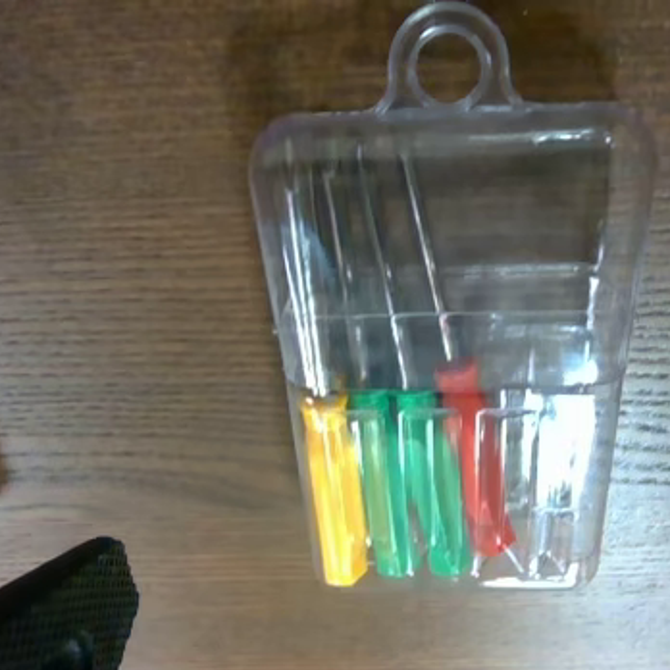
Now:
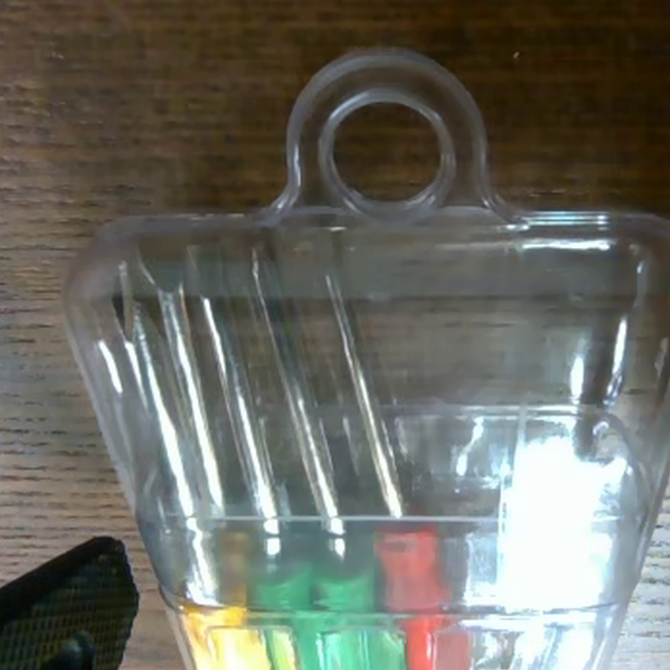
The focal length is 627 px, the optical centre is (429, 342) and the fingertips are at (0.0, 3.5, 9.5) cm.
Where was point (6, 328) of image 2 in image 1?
[184, 218]
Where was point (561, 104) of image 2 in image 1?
[554, 45]
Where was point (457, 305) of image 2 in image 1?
[492, 189]
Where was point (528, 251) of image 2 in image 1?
[540, 140]
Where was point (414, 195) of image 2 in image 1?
[465, 97]
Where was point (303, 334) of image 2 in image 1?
[388, 212]
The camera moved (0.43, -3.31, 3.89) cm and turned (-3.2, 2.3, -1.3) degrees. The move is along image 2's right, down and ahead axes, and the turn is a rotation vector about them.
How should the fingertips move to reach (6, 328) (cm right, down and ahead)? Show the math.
In image 1: (184, 218)
Lens distortion: small
Corrected for the turn = (184, 218) rotated by (3.2, -2.3, 1.3) degrees = (154, 173)
Parallax in y = 173 - 328 = -155 px
Pixels from centre = 173 - 342 = -169 px
Depth = (focal length × move down - pixels from centre × move ahead) / parallax = (627 × (-3.31) - (-169) × 3.89) / (-155) = (-2075.37 - (-657.41)) / (-155) = -1417.96 / (-155) = 9.1 cm
Right of the camera = (x - centre x) × depth / focal length = (6 - 429) × 9.1 / 627 = -6.1 cm
Down from the camera = (y - centre y) × depth / focal length = (328 - 342) × 9.1 / 627 = -0.2 cm
From the fingertips = (right, down, depth) - fingertips = (-6.1, -0.2, 9.1) - (0.0, 3.5, 9.5) = (-6.1, -3.7, -0.4) cm
If I closed now, would that point be between the fingertips? no
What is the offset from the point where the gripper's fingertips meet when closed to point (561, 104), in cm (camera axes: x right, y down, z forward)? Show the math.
In image 1: (554, 45)
Lens distortion: small
Corrected for the turn = (554, 45) rotated by (3.2, -2.3, 1.3) degrees = (538, 6)
Parallax in y = 6 - 104 = -98 px
Pixels from centre = 6 - 342 = -336 px
Depth = (focal length × move down - pixels from centre × move ahead) / parallax = (627 × (-3.31) - (-336) × 3.89) / (-98) = (-2075.37 - (-1307.04)) / (-98) = -768.33 / (-98) = 7.8 cm
Right of the camera = (x - centre x) × depth / focal length = (561 - 429) × 7.8 / 627 = 1.6 cm
Down from the camera = (y - centre y) × depth / focal length = (104 - 342) × 7.8 / 627 = -3.0 cm
From the fingertips = (right, down, depth) - fingertips = (1.6, -3.0, 7.8) - (0.0, 3.5, 9.5) = (1.6, -6.5, -1.7) cm
If I closed now, would that point be between the fingertips? no
